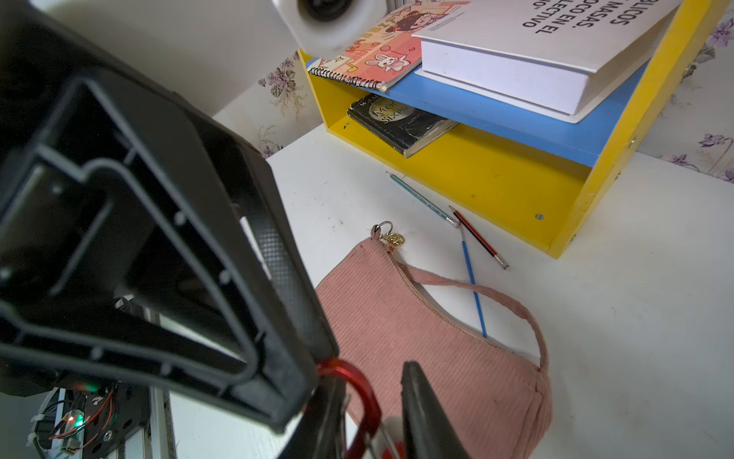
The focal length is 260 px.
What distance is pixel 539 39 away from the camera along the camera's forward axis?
257 millimetres

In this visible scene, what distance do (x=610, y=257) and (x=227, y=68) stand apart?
40.7 centimetres

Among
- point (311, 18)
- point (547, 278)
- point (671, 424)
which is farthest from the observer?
point (547, 278)

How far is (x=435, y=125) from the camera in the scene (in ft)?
1.55

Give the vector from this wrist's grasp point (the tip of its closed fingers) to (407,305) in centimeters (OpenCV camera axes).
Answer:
(4.4, 3.4, 20.7)

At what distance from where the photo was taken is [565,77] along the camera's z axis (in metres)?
0.23

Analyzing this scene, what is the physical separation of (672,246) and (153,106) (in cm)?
46.9

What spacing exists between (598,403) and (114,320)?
1.129 feet

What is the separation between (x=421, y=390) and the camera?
0.08 m

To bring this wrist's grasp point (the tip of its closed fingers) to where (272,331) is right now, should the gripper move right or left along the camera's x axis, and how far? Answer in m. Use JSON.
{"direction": "left", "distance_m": 0.022}

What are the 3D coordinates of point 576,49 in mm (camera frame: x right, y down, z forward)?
(187, -150, 232)

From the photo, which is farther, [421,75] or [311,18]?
[421,75]

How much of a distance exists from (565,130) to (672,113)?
0.922 ft

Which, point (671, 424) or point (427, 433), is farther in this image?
point (671, 424)

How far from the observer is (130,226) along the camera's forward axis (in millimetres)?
66

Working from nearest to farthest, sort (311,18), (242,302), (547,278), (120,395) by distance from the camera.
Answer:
(242,302), (311,18), (547,278), (120,395)

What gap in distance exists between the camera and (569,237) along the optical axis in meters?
0.29

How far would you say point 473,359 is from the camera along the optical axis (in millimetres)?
248

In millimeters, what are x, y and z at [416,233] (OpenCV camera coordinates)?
(71, 8, 385)

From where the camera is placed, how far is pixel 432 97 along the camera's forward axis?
32.4cm

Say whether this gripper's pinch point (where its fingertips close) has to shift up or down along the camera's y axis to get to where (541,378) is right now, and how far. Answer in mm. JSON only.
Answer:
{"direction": "down", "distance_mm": 71}

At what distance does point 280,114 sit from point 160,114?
634mm

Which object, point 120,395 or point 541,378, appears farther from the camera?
point 120,395

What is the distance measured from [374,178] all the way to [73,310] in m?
0.43

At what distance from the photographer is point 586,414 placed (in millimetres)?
230

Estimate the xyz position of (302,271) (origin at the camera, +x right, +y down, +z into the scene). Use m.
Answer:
(-0.022, 0.013, 0.085)

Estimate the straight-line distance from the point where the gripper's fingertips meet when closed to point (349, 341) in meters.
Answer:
0.21
